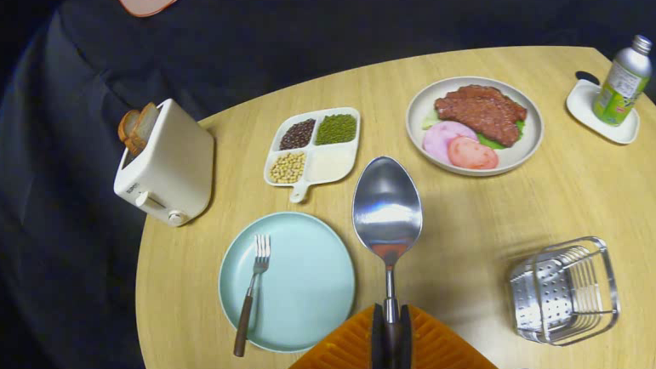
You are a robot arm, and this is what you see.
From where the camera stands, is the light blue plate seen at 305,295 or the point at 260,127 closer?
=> The light blue plate seen at 305,295.
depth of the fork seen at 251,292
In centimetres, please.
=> Approximately 34.1 cm.
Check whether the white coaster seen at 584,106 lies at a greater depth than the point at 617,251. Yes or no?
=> Yes.
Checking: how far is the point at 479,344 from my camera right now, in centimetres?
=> Approximately 22.1 cm.
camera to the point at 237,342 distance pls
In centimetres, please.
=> Approximately 28.1 cm.
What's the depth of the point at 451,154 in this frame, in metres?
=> Approximately 0.347 m.
